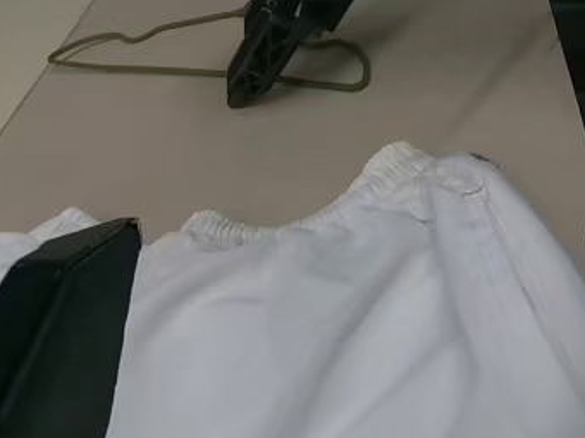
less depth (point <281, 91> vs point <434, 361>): point <434, 361>
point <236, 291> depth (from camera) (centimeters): 28
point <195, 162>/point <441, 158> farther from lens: point <195, 162>
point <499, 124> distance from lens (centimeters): 34
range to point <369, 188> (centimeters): 32
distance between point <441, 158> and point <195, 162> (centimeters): 14
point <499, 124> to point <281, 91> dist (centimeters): 14
